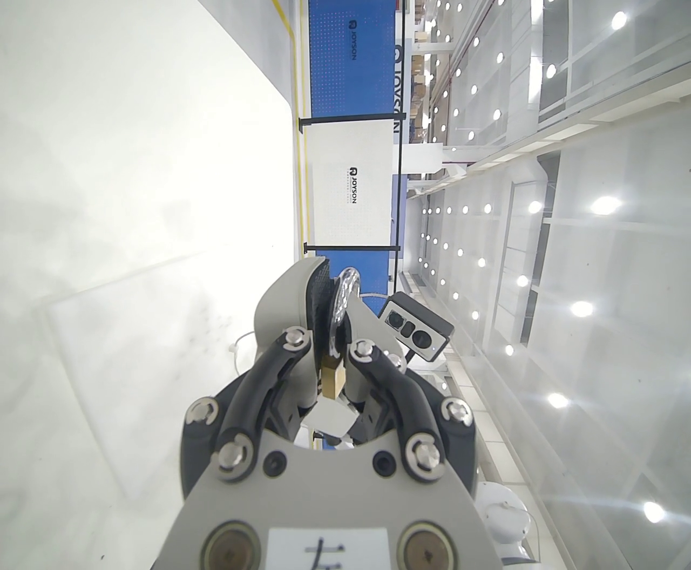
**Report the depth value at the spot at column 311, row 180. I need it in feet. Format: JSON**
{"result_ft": 9.5}

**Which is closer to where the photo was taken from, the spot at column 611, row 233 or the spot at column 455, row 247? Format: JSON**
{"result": "spot at column 611, row 233"}

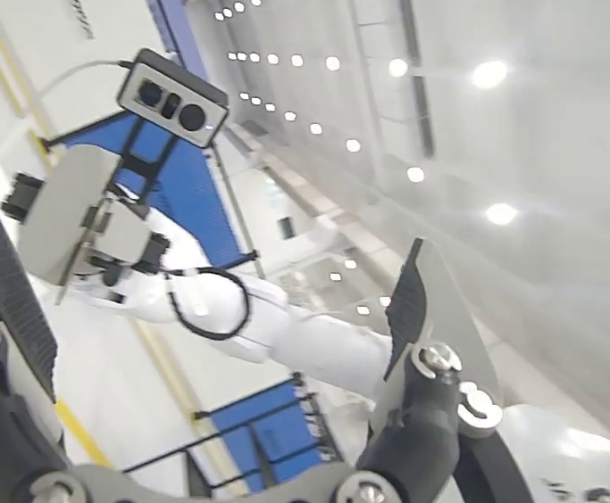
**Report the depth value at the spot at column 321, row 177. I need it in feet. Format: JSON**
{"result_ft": 36.3}

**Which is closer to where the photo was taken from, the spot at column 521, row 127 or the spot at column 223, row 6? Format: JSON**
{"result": "spot at column 521, row 127"}

